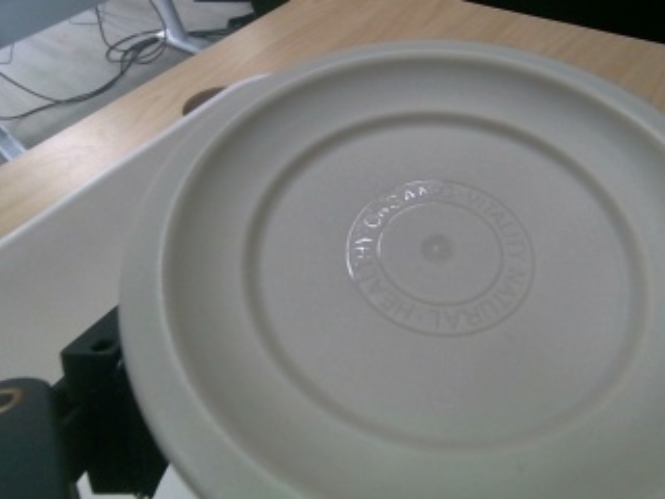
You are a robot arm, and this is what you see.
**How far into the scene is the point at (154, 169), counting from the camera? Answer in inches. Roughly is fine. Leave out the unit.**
8

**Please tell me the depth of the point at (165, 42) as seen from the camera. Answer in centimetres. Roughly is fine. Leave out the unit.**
191

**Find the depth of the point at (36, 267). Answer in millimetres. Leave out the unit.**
174

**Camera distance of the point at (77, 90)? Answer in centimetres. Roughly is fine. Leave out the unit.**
173

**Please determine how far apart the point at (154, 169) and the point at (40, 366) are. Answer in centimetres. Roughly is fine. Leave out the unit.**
9

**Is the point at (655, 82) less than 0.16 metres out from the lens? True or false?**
False.

